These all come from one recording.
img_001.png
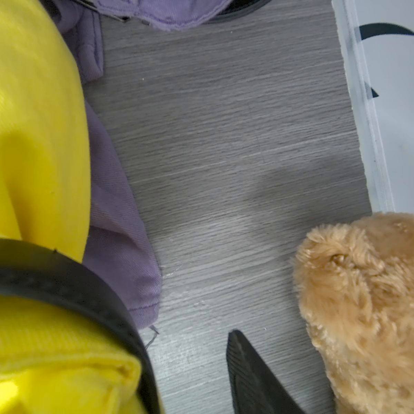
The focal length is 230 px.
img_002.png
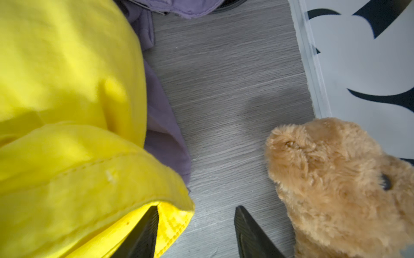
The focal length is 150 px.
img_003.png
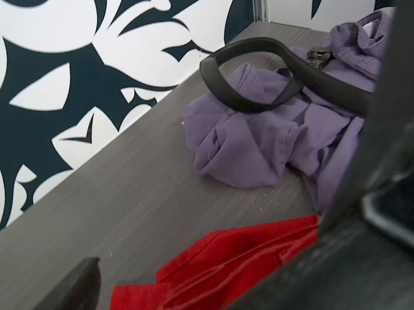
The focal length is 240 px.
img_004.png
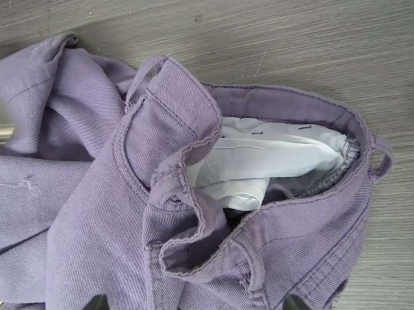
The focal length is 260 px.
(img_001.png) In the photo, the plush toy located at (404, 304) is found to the right of the gripper.
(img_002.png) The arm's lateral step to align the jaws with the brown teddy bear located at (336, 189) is 4.4 in to the right.
